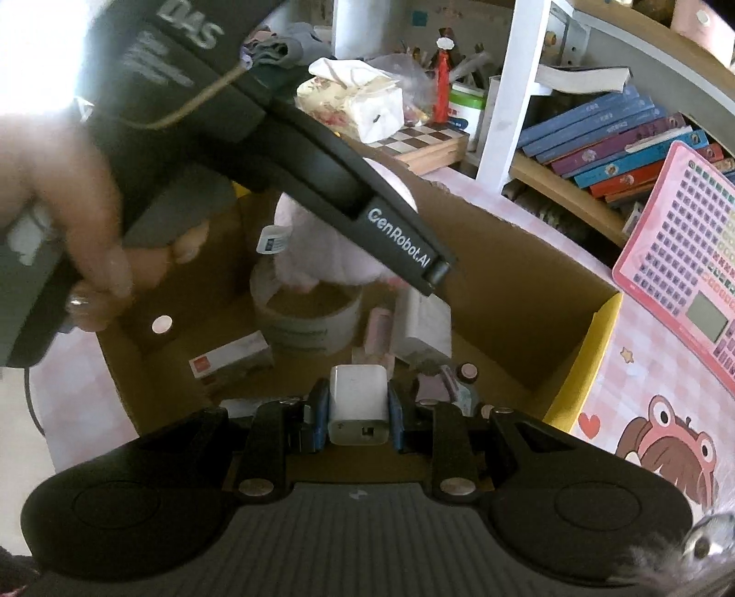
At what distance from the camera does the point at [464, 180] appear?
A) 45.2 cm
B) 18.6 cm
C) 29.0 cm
A
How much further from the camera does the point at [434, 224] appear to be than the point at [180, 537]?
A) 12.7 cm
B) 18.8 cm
B
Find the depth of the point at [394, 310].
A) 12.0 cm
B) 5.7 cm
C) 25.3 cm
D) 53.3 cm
C
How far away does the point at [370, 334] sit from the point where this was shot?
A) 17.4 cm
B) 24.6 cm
B
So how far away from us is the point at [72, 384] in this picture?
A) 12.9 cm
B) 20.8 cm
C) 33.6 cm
B
